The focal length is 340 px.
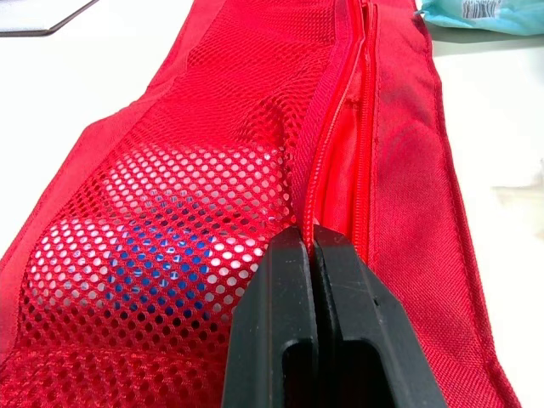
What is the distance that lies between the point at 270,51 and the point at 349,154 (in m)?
0.082

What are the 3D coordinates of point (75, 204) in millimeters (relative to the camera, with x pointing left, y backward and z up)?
(77, -129, 0)

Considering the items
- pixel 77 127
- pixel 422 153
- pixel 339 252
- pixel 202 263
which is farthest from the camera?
pixel 77 127

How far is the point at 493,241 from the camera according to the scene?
107mm

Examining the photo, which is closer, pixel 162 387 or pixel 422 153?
pixel 162 387

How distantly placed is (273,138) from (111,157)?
0.072m

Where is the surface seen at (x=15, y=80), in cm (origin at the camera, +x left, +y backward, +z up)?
(22.2, -28.5, 10.8)

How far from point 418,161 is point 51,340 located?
0.139 m

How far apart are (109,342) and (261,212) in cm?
5.8

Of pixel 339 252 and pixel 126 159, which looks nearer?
pixel 339 252

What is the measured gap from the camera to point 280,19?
19.0 centimetres

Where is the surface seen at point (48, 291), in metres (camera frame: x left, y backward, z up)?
(0.070, -0.104, -0.027)

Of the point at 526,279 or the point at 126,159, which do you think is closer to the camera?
the point at 526,279

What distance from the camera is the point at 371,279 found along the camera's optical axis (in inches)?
2.67

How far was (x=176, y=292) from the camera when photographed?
0.311 feet

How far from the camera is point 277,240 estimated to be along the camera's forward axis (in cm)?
8.3

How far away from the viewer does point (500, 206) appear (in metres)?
0.114

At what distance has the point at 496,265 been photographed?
102 millimetres

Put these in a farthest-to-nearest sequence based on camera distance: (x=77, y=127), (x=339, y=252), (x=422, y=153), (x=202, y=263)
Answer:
(x=77, y=127) → (x=422, y=153) → (x=202, y=263) → (x=339, y=252)

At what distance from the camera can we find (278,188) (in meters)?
0.111

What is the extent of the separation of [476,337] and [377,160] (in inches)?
2.67

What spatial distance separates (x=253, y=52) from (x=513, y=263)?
0.493 ft

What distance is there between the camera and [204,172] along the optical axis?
120mm
